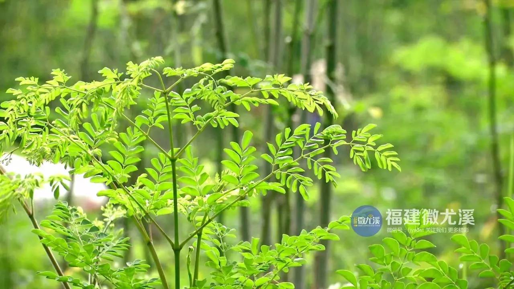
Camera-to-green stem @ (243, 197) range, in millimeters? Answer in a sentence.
From the lens, the green stem @ (243, 197) is about 864 mm away.

